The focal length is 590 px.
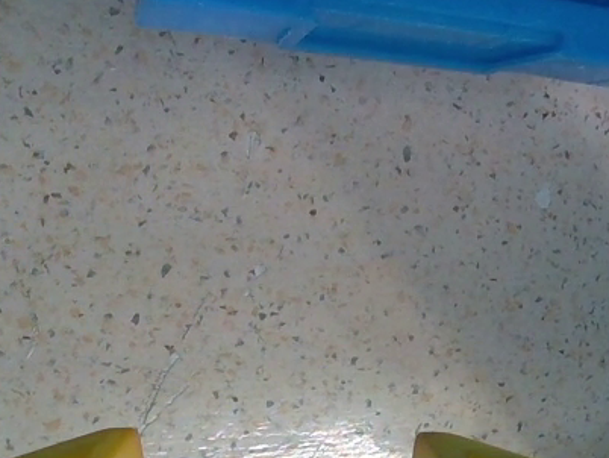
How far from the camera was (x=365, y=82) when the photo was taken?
20.8cm

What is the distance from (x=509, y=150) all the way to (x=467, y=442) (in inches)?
6.59

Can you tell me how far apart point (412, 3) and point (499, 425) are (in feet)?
0.569

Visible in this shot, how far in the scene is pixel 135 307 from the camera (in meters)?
0.189

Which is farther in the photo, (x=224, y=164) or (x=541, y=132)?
(x=541, y=132)

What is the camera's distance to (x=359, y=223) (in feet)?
0.700

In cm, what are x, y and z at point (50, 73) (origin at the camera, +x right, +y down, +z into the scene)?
(-7.6, -4.7, 17.4)

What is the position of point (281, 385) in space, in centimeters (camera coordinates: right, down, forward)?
(-0.9, 5.6, 20.9)

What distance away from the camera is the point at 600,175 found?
0.248 metres

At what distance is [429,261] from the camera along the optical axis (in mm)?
225

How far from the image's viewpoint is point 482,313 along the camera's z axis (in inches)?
9.25

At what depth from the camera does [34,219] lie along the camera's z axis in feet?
0.577

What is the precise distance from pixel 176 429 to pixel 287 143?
0.105 meters

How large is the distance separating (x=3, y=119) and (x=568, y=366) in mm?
235

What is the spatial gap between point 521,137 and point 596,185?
0.138 ft

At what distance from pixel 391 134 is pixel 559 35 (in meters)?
0.064

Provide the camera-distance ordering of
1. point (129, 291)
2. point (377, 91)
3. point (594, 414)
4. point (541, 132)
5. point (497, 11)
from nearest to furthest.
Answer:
point (497, 11) < point (129, 291) < point (377, 91) < point (541, 132) < point (594, 414)

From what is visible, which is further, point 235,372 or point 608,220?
point 608,220

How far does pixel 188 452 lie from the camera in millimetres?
200

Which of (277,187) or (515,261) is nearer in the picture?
(277,187)

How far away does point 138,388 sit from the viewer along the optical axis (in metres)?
0.192

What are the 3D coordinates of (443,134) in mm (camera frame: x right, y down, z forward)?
(51, -35, 221)

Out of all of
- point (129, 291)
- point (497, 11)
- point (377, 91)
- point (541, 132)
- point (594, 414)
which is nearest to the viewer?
point (497, 11)
